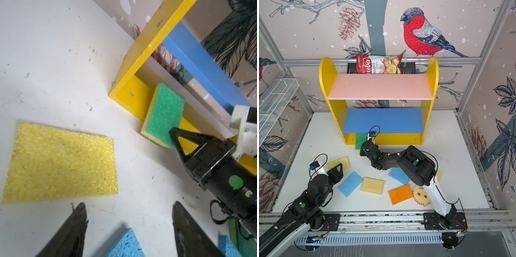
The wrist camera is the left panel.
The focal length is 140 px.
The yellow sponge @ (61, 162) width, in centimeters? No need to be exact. 8
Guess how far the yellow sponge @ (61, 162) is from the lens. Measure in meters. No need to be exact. 0.17
